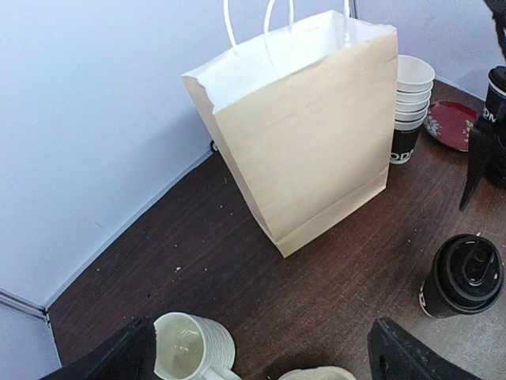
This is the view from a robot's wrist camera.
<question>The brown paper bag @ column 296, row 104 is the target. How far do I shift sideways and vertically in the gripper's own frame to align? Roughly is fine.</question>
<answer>You'd move 3 cm right and 7 cm up.</answer>
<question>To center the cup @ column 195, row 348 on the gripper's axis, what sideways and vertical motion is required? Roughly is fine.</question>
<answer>It's 10 cm left and 25 cm down.</answer>
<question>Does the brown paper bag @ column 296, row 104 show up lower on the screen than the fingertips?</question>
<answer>No.</answer>
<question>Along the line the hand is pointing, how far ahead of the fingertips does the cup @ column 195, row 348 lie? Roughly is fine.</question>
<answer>About 15 cm along the axis.</answer>
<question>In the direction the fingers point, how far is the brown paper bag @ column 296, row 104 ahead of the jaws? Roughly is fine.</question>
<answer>Looks like 17 cm.</answer>
